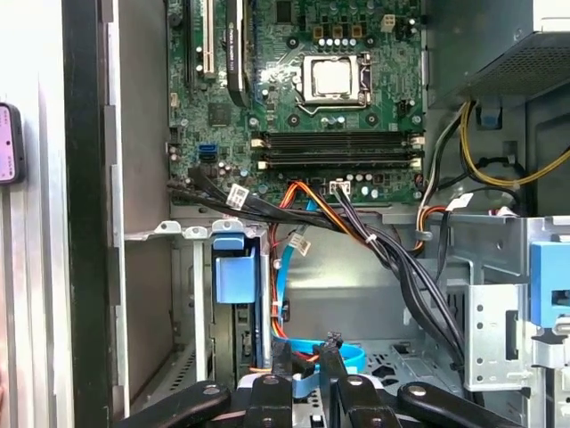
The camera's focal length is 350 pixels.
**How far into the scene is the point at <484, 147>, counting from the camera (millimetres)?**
Close to 351 mm.

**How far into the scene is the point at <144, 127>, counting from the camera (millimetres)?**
Close to 277 mm.

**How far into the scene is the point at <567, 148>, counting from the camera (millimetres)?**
Close to 279 mm.

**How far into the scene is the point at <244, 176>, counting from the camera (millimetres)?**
Close to 339 mm.

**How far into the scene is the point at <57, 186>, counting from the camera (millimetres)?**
Close to 356 mm.

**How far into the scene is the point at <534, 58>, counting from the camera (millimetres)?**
Close to 235 mm.

